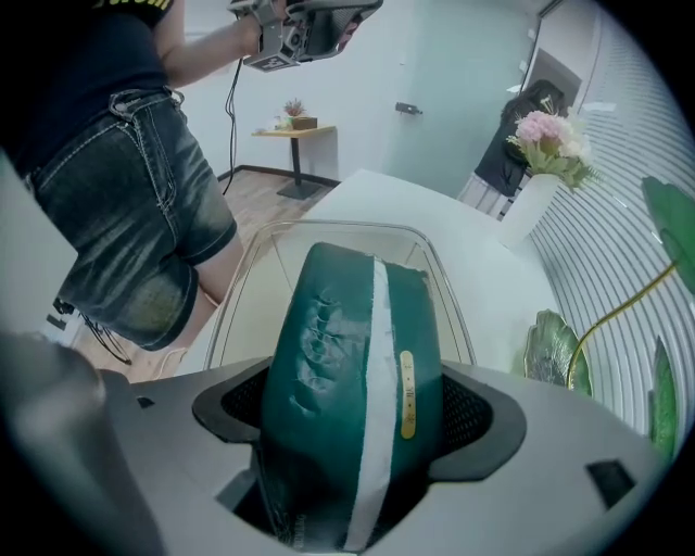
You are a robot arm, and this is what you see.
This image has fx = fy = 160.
distance camera to the surface at 242,193 (m): 1.71
the surface at 227,277 camera distance (m): 0.29
farther one between the surface at 491,219 and the surface at 327,294: surface at 491,219
